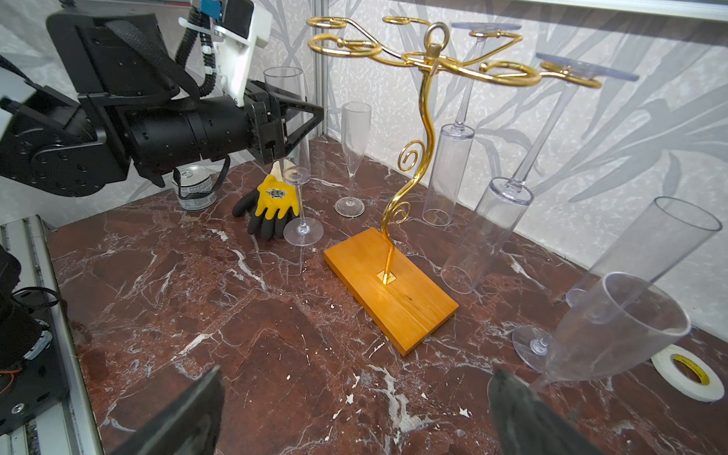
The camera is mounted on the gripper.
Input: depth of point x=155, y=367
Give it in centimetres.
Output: approx. 33.1 cm
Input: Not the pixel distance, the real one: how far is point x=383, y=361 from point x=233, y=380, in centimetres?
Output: approx. 19.9 cm
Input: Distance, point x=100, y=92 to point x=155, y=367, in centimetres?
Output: approx. 30.4 cm
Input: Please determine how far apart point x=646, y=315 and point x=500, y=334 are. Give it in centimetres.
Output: approx. 21.1 cm
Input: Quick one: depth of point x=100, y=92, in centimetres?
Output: approx. 21.1 cm
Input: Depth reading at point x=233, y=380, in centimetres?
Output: approx. 33.0 cm
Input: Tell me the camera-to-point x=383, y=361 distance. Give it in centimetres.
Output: approx. 36.8 cm
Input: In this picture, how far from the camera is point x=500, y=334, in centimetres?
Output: approx. 41.6 cm
